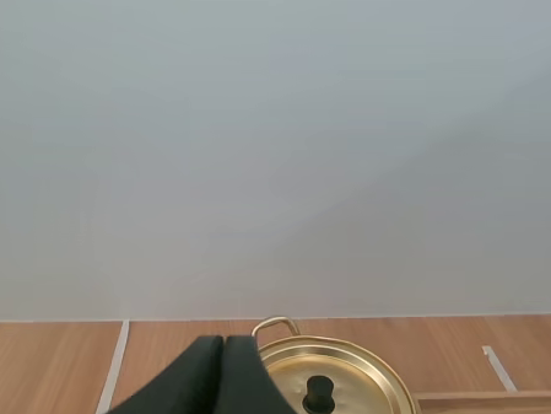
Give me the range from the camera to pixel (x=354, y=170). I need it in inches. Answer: Somewhere near 22in.
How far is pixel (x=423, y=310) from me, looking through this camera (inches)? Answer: About 24in.
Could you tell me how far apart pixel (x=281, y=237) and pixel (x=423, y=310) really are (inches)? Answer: roughly 8in
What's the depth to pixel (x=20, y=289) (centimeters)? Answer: Pixel (x=20, y=289) sits about 56cm away.
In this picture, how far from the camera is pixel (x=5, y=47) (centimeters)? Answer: Roughly 42cm from the viewpoint.
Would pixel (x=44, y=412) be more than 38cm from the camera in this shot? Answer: Yep
